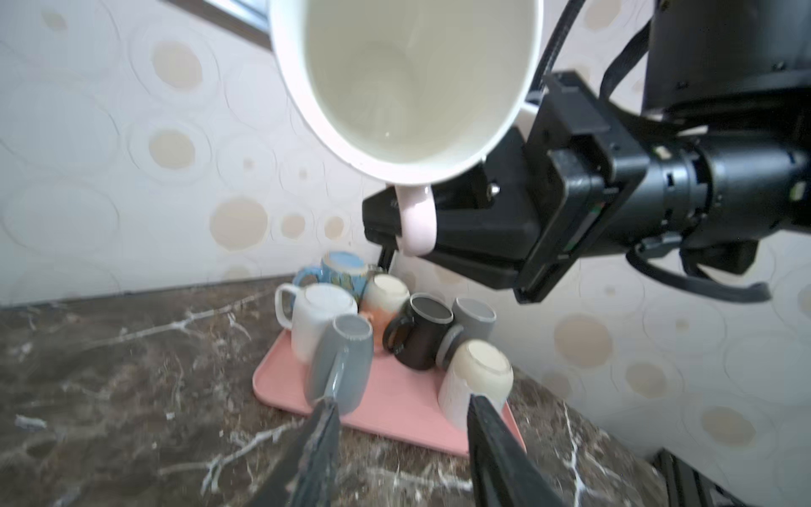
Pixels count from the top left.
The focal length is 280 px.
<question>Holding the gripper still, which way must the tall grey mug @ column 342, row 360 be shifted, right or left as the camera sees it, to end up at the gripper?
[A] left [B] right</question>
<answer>B</answer>
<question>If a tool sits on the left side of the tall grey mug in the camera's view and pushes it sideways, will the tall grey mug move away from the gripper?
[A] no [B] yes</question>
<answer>A</answer>
